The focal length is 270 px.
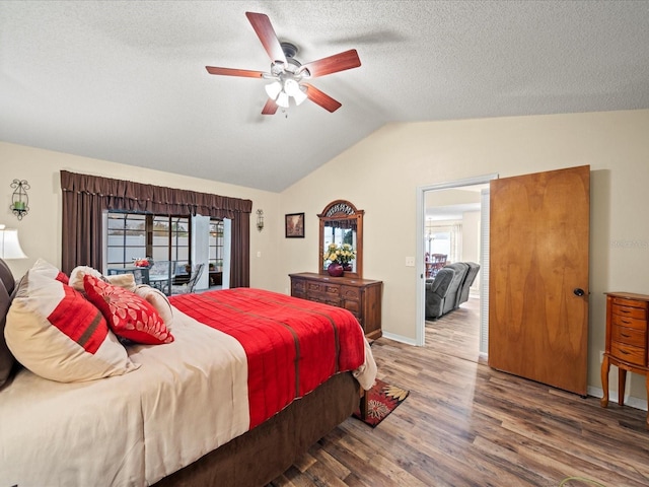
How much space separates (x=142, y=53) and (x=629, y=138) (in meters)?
4.01

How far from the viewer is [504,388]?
8.16 ft

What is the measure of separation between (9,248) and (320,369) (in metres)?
2.96

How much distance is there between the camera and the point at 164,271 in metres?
4.14

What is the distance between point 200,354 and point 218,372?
0.44ft

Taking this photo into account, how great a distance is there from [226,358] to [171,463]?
407 mm

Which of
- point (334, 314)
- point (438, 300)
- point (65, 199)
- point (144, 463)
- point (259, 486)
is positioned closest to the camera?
point (144, 463)

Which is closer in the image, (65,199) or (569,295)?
(569,295)

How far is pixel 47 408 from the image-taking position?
874mm

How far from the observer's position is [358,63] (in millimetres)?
1756

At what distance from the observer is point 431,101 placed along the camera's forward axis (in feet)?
9.09

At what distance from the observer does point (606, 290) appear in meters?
2.35

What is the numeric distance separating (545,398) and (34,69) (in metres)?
4.93

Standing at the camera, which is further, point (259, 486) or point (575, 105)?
point (575, 105)

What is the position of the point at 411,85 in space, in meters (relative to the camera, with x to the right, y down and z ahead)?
(0.81, -1.48, 2.50)

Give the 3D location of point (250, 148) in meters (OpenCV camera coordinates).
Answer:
(-1.03, -1.33, 3.75)

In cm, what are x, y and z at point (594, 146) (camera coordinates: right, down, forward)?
(243, -87, 239)

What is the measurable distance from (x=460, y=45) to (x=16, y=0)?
8.98 ft

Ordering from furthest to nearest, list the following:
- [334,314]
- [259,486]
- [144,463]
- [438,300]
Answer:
[438,300], [334,314], [259,486], [144,463]

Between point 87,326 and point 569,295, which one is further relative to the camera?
point 569,295

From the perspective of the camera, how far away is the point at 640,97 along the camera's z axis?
2064 mm

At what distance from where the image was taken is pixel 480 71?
2092 mm

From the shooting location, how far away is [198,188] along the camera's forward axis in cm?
429
